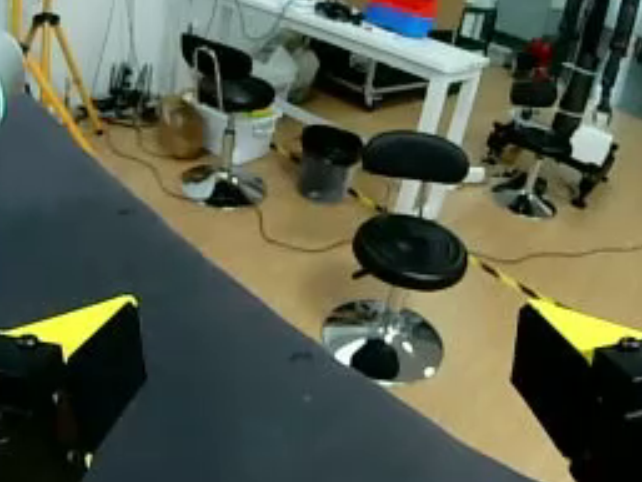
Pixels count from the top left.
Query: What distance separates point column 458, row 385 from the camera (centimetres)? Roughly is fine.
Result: 141
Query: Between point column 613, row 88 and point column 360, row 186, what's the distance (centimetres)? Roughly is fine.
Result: 150
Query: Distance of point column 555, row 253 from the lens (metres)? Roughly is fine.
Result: 2.06
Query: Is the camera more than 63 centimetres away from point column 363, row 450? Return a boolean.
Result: False
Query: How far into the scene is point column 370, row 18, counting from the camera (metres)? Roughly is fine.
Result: 1.91
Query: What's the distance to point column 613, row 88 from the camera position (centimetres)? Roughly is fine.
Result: 243
